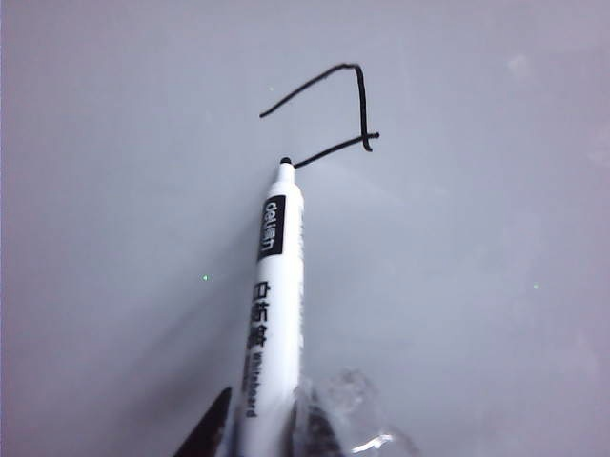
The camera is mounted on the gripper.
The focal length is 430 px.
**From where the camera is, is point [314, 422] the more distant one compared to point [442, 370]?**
no

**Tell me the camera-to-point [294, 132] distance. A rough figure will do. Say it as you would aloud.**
one hundred seventy-seven millimetres

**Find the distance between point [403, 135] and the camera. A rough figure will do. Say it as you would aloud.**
one hundred sixty-six millimetres

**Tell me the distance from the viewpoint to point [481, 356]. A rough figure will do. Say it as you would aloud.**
one hundred eighty millimetres

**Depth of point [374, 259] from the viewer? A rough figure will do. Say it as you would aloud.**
one hundred eighty-two millimetres

